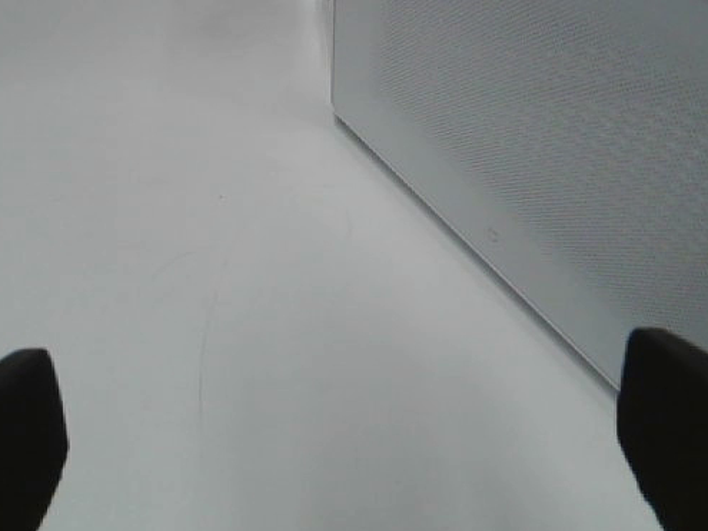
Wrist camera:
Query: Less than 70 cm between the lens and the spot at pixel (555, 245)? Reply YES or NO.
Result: YES
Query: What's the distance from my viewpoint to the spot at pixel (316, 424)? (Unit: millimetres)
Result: about 391 mm
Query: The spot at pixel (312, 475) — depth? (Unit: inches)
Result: about 14.7 in
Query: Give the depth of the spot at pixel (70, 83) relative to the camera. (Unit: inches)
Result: about 22.5 in
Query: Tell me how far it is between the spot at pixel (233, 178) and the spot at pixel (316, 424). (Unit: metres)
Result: about 0.202 m
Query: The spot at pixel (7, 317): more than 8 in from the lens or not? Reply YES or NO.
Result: YES
